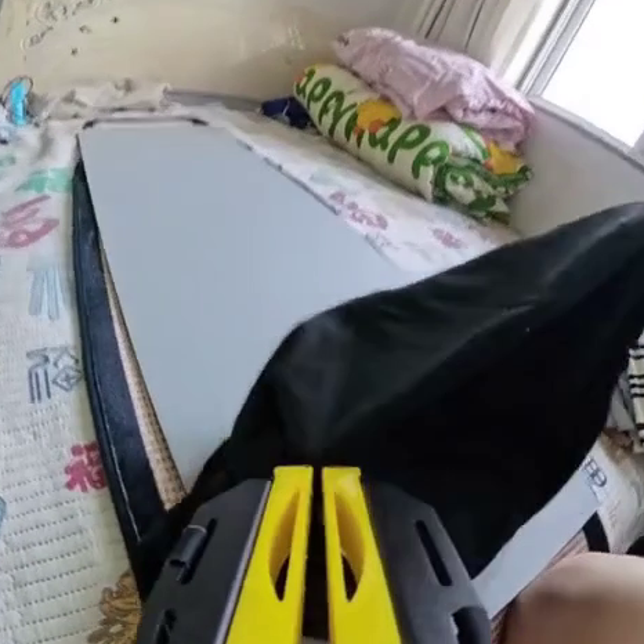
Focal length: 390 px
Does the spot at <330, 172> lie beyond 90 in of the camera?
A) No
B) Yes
A)
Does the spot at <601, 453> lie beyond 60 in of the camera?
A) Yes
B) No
B)
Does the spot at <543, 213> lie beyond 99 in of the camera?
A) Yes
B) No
B)
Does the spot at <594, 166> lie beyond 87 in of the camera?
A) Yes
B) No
B)
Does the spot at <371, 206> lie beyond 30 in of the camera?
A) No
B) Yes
B)
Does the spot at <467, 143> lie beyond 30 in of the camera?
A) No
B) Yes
B)
